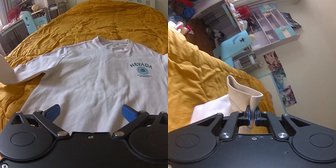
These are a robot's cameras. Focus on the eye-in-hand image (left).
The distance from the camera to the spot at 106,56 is 14.7 inches.
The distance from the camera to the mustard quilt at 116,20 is 31.0 inches.
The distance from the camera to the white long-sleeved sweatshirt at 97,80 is 11.8 inches.
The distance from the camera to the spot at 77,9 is 43.5 inches.
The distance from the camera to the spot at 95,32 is 20.6 inches.
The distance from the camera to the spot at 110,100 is 9.3 inches.
